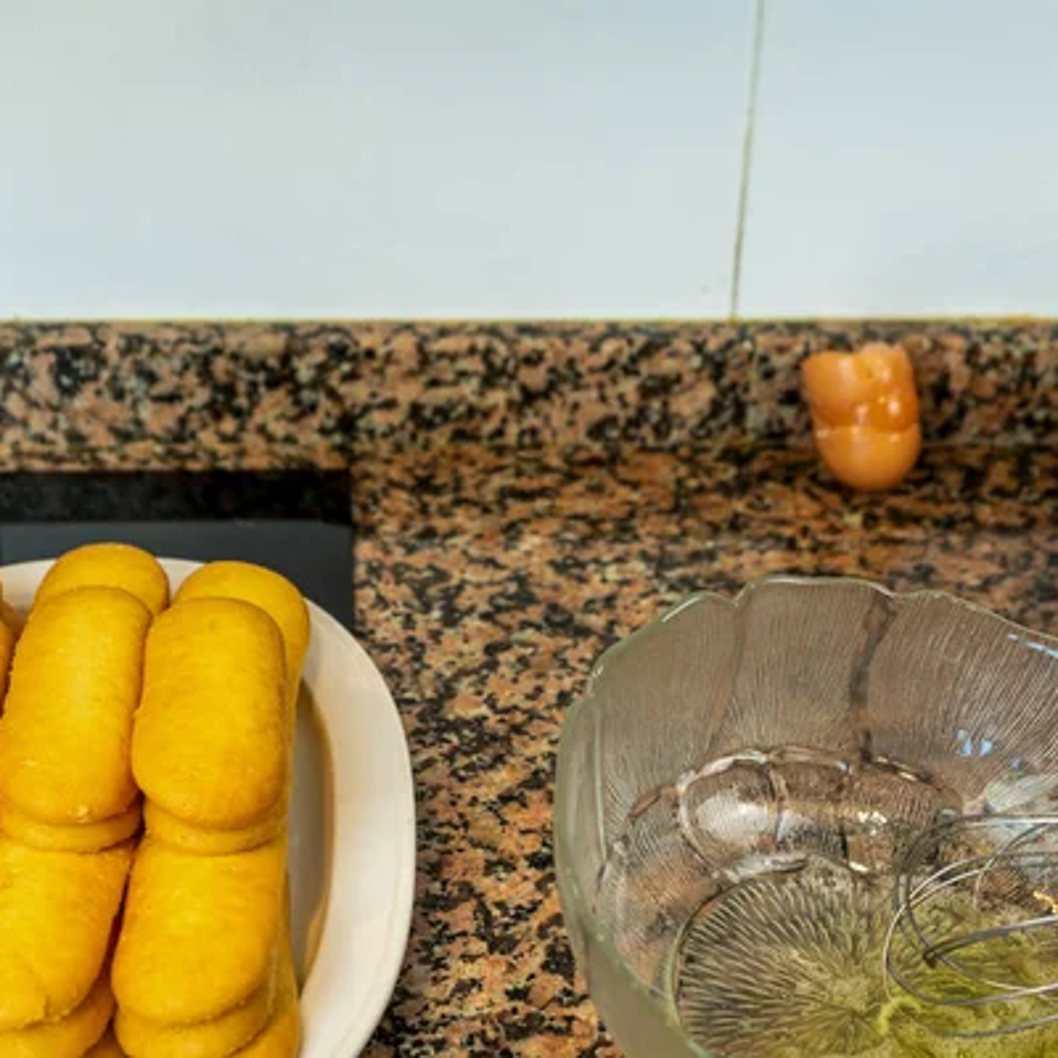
What's the depth of the ladyfinger biscuit at x=72, y=707 in this frame?
A) 37.8 cm
B) 11.4 cm
C) 68.6 cm
D) 20.8 cm
C) 68.6 cm
